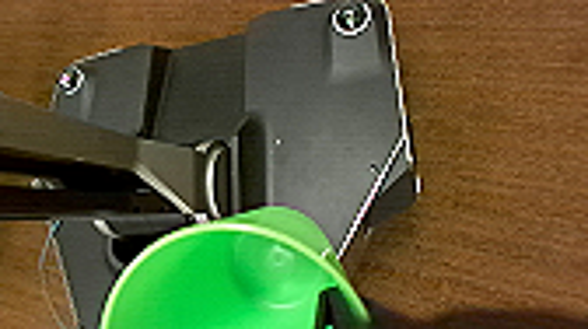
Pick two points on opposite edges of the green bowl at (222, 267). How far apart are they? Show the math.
Real size ≈ 8.7 cm
Edge pixels: (127, 267), (341, 267)
Size in the image = 341 - 127 = 214 px
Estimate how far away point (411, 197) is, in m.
0.441
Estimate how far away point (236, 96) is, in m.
0.531
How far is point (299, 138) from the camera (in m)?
0.445
